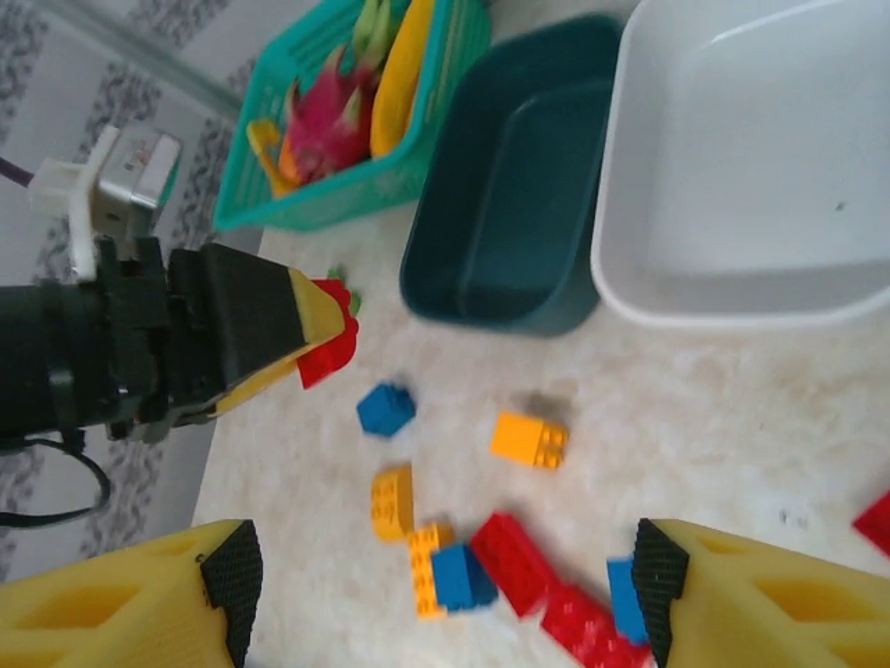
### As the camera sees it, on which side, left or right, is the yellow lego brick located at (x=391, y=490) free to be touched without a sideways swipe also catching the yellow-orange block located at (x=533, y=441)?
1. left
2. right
1.

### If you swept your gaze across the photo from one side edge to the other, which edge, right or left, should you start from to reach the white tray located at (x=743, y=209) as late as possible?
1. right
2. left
2.

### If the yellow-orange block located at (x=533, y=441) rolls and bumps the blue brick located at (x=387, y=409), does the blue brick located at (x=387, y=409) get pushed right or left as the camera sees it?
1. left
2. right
1.

